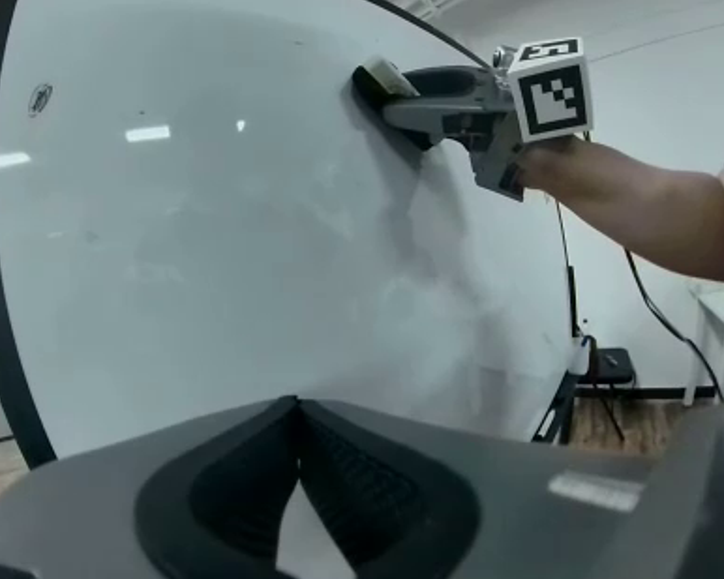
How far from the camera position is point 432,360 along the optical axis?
0.325 metres

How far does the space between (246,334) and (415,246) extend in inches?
7.89

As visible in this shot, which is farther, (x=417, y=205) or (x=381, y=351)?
(x=417, y=205)

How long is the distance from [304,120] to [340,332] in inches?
7.29

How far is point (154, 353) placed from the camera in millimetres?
140

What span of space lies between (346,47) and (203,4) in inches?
6.34

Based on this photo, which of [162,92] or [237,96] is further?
[237,96]

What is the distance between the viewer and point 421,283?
0.312 meters

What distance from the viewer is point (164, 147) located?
140 mm

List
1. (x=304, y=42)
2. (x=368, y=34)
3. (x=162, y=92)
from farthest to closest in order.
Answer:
1. (x=368, y=34)
2. (x=304, y=42)
3. (x=162, y=92)

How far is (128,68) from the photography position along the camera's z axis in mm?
116

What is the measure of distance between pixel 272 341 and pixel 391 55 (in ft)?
1.246

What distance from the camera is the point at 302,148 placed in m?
0.214

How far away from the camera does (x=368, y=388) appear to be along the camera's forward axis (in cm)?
25.8

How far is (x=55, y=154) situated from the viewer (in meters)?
0.092

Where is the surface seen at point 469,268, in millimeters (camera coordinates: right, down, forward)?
(147, -26, 390)

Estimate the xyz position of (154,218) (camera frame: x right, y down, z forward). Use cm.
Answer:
(-12.5, -4.3, 13.9)

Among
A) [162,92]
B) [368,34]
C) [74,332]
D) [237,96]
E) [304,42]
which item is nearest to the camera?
[74,332]

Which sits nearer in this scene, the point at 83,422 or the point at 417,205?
the point at 83,422

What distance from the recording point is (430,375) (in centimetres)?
32.4

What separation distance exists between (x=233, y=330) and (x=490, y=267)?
39.0cm

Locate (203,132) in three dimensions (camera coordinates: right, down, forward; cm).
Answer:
(-10.6, -11.1, 15.7)

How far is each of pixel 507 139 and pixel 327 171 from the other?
17.1cm
